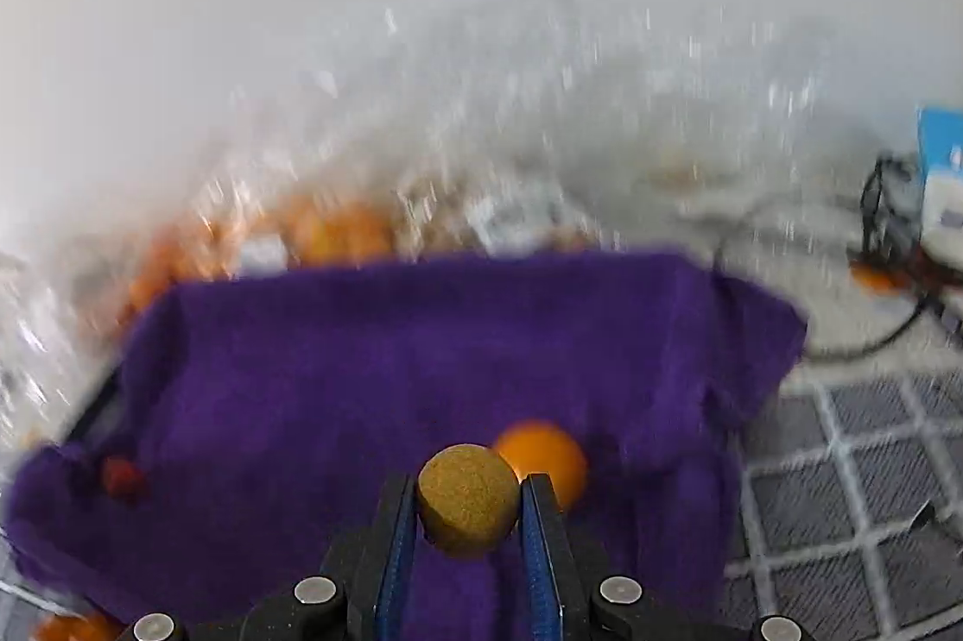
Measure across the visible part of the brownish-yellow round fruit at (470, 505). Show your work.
Physical span: about 2.5 cm
Endpoints: (460, 444), (479, 557)
Span in the image = sqrt((479 - 460)^2 + (557 - 444)^2) = 115 px
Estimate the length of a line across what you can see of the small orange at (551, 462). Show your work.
Physical span: about 3.3 cm
Endpoints: (508, 430), (585, 487)
Span in the image = sqrt((585 - 508)^2 + (487 - 430)^2) = 96 px
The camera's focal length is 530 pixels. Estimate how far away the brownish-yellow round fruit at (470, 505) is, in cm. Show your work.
Depth = focal length * physical span / span in the image = 530 * 2.5 / 115 = 11.5 cm
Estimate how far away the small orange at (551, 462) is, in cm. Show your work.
Depth = focal length * physical span / span in the image = 530 * 3.3 / 96 = 18.2 cm
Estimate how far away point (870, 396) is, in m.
0.172
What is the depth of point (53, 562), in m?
0.179
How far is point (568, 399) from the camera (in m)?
0.218
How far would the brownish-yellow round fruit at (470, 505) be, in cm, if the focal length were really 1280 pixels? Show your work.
Depth = focal length * physical span / span in the image = 1280 * 2.5 / 115 = 27.8 cm
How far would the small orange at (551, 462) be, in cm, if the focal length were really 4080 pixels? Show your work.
Depth = focal length * physical span / span in the image = 4080 * 3.3 / 96 = 140.2 cm
